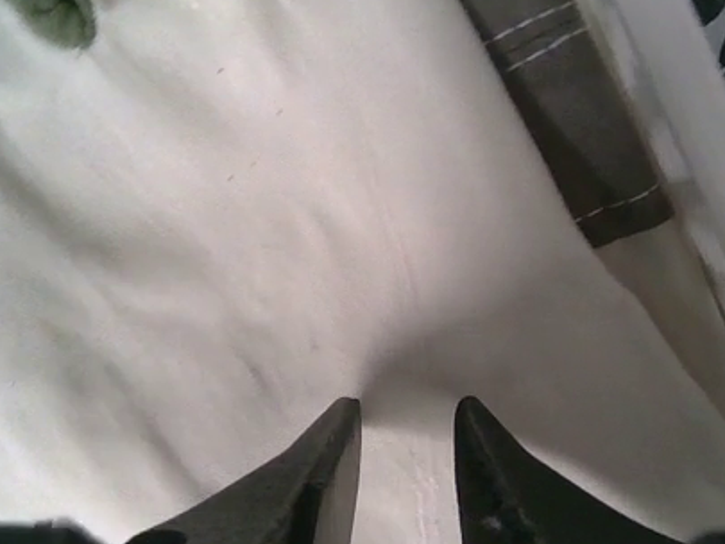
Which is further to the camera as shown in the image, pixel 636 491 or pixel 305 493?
pixel 636 491

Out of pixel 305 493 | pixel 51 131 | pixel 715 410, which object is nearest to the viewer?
pixel 305 493

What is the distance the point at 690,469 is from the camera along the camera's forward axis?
125 mm

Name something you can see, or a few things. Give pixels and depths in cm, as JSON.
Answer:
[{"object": "top glove", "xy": [206, 206], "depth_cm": 14.1}]

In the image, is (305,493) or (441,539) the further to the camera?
(441,539)

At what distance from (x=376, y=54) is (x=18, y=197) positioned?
7.7 centimetres

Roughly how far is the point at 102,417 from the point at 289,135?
0.232 feet

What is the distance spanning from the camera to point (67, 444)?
15.0cm

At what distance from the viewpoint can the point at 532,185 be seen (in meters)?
0.123

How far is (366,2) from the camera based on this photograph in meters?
0.123

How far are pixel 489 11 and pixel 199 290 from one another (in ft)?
0.250

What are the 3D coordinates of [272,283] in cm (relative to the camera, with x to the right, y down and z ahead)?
(-1.7, 0.2, 14.1)

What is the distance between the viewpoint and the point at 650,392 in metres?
0.126

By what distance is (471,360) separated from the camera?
5.28 inches

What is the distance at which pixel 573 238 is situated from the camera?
4.88 inches

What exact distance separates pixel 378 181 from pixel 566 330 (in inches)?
1.75

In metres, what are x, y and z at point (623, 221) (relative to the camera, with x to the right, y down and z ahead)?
(0.048, -0.009, 0.125)

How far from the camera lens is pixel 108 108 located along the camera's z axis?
0.140 m
